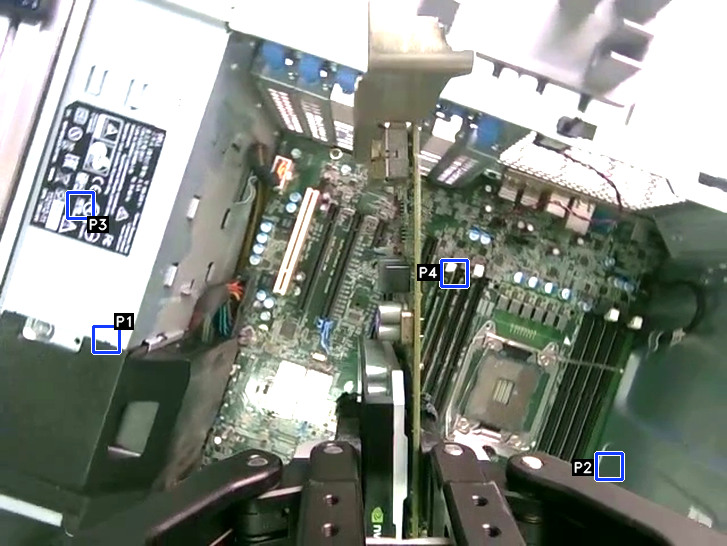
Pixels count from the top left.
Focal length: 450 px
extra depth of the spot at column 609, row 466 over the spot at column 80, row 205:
134 millimeters.
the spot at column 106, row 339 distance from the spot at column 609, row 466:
366 millimeters.
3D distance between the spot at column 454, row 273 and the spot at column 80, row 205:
254 millimeters.
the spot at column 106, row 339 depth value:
217 millimeters.
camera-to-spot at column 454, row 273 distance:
354 millimeters.
